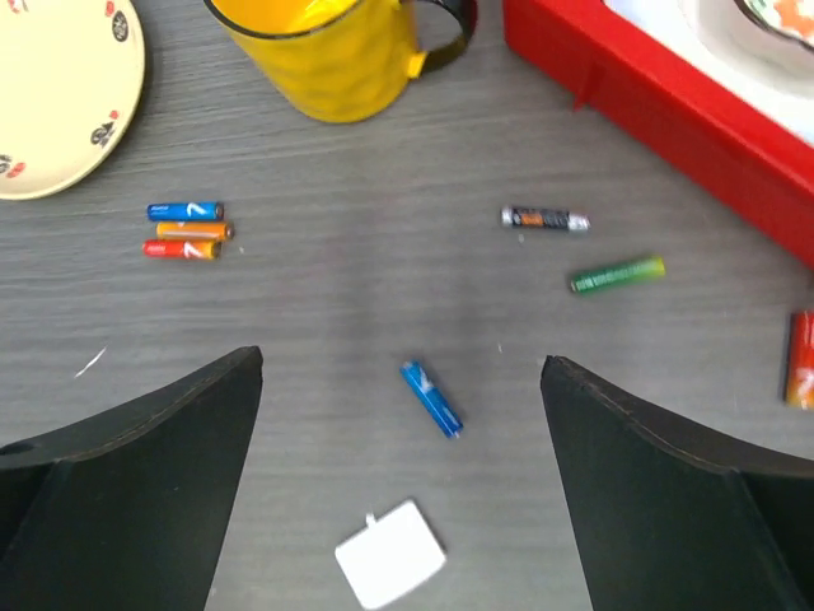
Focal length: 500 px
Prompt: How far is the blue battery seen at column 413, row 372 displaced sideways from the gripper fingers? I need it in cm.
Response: Right: 0.5 cm.

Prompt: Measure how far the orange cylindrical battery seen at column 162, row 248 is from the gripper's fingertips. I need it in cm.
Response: Approximately 19.2 cm.

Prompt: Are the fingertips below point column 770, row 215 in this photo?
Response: Yes.

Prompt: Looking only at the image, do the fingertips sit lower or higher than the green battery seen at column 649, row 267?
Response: Lower.

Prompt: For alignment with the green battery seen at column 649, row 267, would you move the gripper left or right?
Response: Right.

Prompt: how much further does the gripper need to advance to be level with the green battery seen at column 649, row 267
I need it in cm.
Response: Approximately 8.6 cm.

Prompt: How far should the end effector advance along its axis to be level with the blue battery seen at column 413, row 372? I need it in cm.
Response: Approximately 5.3 cm.

